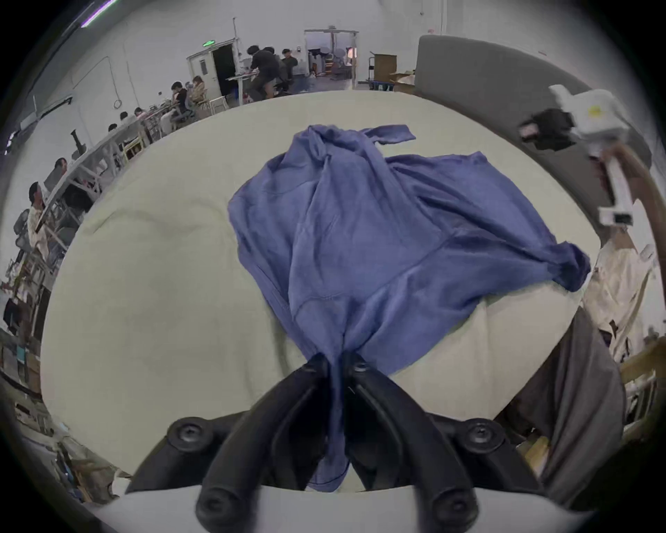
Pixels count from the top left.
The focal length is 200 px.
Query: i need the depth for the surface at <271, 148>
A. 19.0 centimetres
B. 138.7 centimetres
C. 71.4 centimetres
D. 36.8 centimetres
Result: D
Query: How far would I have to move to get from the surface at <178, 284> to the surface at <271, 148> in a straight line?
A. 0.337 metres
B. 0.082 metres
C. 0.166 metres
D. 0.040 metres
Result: A
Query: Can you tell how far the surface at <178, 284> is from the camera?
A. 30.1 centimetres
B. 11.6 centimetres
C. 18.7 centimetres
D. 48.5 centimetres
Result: C
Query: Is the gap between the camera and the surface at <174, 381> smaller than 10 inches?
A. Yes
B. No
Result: A
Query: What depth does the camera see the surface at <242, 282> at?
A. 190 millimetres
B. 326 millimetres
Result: A
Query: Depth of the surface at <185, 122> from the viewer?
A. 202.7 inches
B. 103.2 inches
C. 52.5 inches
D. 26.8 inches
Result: B
